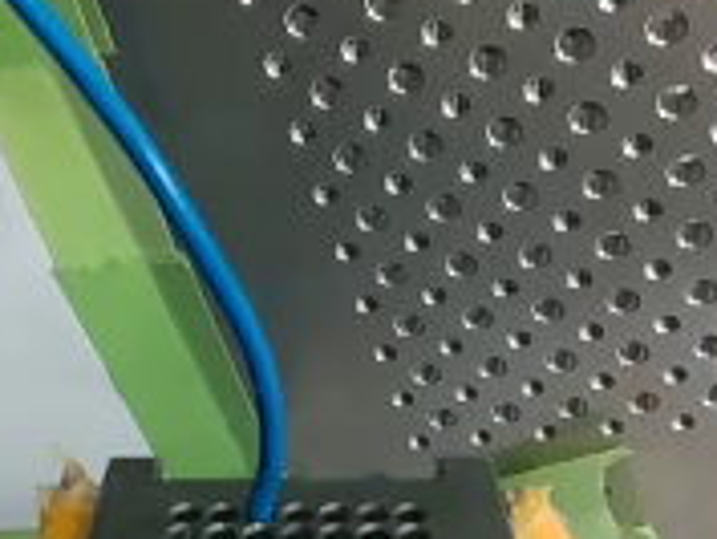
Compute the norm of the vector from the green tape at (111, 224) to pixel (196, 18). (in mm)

74 mm

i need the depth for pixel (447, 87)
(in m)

0.304 m

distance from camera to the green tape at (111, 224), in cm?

34.9 cm

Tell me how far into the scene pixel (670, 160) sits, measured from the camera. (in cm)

31.0 cm

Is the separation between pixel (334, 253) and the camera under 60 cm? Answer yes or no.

Yes

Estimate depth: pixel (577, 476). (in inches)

15.0 in

